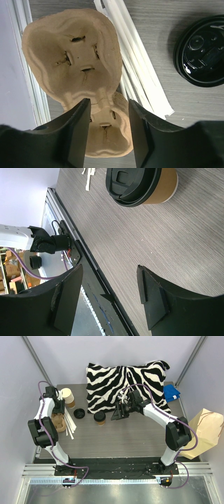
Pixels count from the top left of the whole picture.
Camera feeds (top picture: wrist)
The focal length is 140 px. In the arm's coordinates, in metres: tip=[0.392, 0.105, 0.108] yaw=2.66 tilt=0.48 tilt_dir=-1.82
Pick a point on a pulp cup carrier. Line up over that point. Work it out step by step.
Pulp cup carrier: at (69, 52)
Spot straight below the gripper: (111, 92)
Error right in the image ~ -0.060 m
Error up in the image ~ 0.041 m
Image right, in the arm's axes = (cos(yaw), sin(yaw)) = (cos(2.66), sin(2.66)) = (-0.886, 0.463)
Image up, in the arm's axes = (-sin(yaw), cos(yaw)) = (-0.463, -0.886)
Move = error right * image right + error up * image up = -0.060 * (-0.886, 0.463) + 0.041 * (-0.463, -0.886) = (0.034, -0.064) m
Target = tip + move = (0.392, 0.105) + (0.034, -0.064) = (0.426, 0.041) m
Length of the move = sqrt(0.034**2 + (-0.064)**2) = 0.072 m
Lined up already (within 0.02 m)? 0.072 >= 0.02, so no
